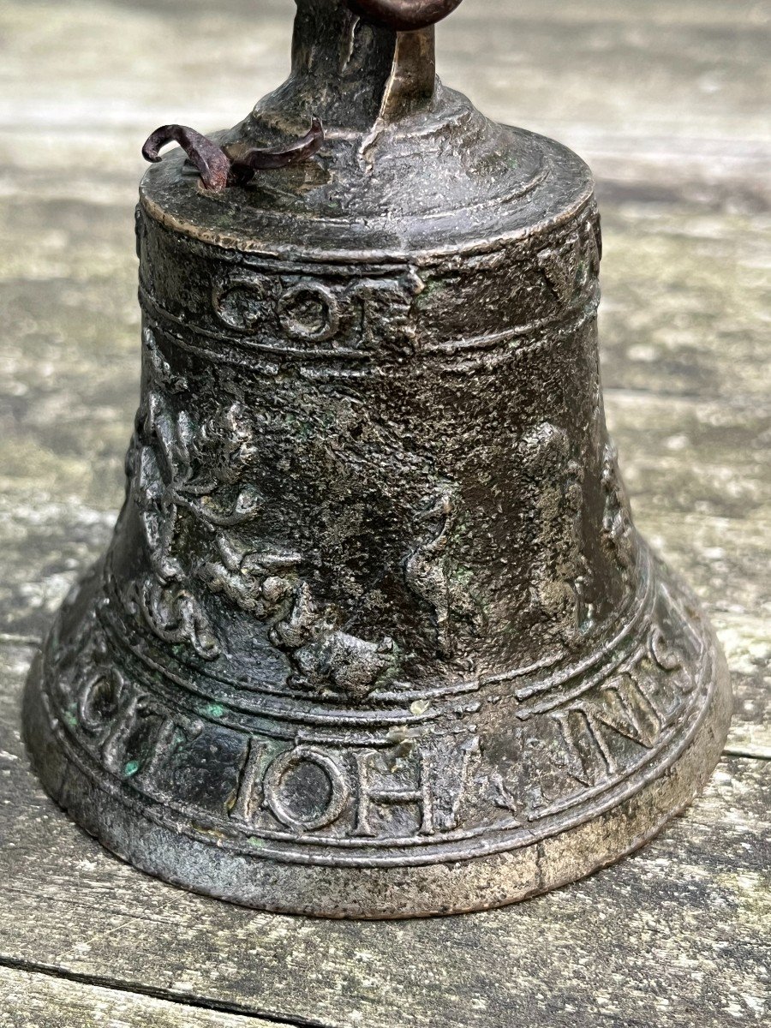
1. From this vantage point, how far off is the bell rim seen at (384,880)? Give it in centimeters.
22
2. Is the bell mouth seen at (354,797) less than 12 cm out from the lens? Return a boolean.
False
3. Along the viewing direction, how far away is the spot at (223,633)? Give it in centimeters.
23
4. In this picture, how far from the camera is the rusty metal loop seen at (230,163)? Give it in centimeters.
22
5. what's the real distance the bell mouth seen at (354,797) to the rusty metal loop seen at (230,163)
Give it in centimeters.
7
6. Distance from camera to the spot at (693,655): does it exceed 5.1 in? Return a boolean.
True
